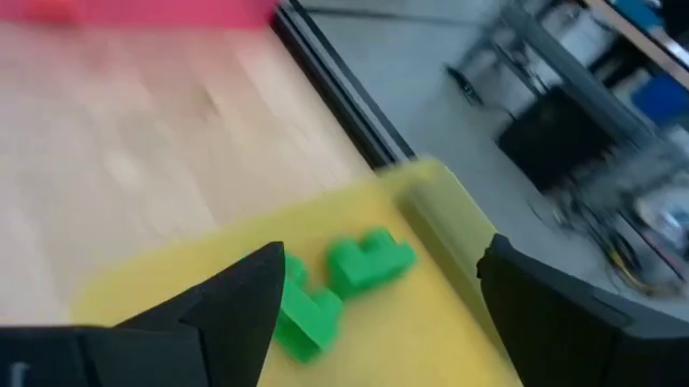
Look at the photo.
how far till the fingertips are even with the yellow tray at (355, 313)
~102 mm.
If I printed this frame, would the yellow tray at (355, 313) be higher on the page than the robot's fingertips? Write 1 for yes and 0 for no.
0.
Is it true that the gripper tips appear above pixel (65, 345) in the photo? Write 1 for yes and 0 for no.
1.
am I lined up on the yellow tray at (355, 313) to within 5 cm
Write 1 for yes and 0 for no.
0
